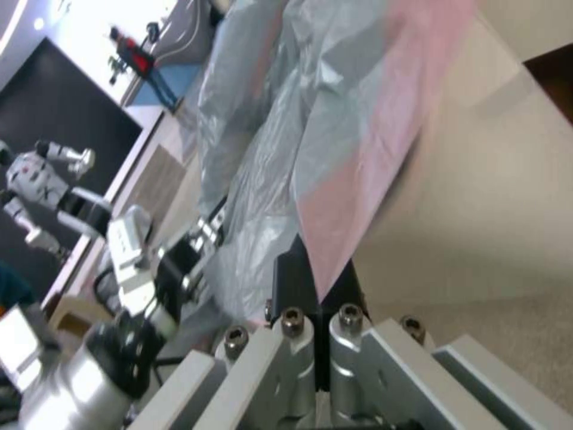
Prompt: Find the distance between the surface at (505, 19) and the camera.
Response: roughly 33.2 cm

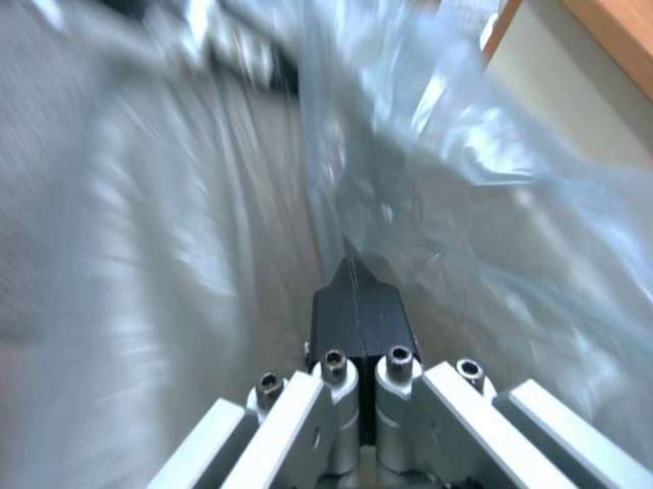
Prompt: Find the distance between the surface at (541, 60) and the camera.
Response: roughly 26.7 cm

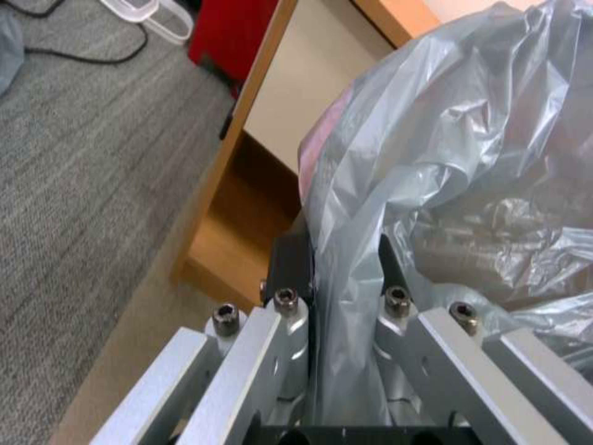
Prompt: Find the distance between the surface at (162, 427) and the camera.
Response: roughly 6.6 cm

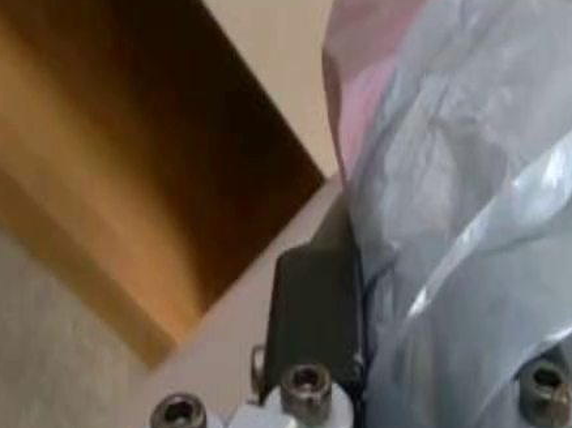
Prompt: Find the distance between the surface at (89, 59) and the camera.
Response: roughly 56.6 cm

